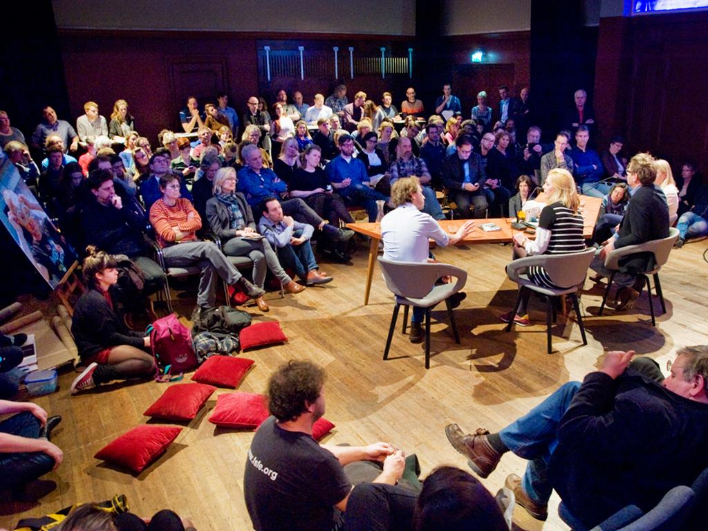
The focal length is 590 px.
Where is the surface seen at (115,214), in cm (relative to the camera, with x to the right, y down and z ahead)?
(-211, -45, 518)

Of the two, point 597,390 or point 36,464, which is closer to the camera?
point 597,390

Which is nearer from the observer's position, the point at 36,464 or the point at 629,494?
the point at 629,494

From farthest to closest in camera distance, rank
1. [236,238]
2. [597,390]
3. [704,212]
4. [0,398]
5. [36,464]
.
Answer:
[704,212]
[236,238]
[0,398]
[36,464]
[597,390]

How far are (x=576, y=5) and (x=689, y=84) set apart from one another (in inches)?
93.1

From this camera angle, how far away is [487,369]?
4.19 m

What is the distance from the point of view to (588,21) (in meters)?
9.34

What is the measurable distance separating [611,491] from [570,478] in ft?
0.52

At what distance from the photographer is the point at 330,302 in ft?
18.0

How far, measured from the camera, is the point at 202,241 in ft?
17.5

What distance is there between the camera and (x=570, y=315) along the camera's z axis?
16.5 feet

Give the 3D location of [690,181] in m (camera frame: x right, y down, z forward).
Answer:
(4.27, -1.07, 7.45)

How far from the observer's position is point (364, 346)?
4.59 m

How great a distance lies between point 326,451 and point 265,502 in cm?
27

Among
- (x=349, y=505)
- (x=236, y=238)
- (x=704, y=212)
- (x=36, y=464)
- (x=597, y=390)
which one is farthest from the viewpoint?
(x=704, y=212)

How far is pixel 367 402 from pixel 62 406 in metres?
2.05

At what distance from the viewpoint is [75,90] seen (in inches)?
404

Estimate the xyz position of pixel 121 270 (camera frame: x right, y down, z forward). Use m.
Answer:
(-1.91, 0.04, 4.80)

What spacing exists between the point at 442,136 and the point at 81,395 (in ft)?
22.9

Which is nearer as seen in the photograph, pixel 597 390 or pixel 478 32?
pixel 597 390

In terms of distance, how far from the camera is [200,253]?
17.0ft

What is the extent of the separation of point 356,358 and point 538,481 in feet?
6.29

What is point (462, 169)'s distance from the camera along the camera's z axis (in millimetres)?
7395
